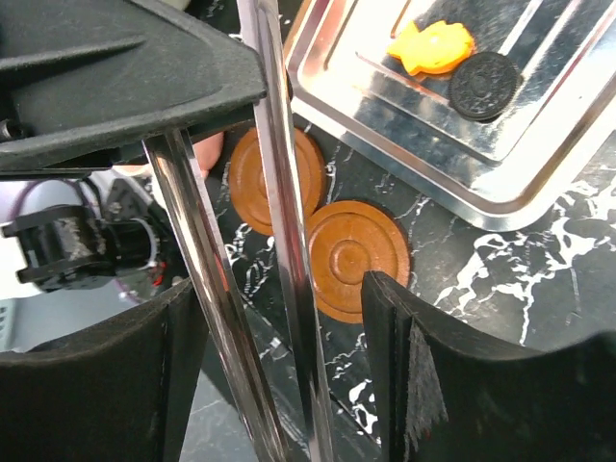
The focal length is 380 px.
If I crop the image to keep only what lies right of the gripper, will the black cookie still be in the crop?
yes
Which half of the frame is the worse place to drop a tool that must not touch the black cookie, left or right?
right
